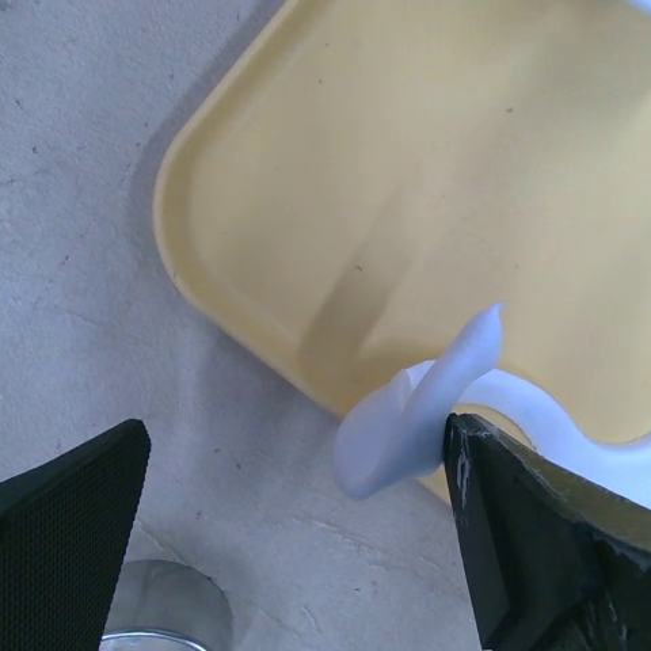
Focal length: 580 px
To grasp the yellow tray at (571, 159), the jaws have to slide right.
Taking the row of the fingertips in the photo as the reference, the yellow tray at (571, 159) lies above it.
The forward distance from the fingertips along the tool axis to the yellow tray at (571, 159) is 3.1 inches.
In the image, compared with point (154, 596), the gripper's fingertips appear higher.
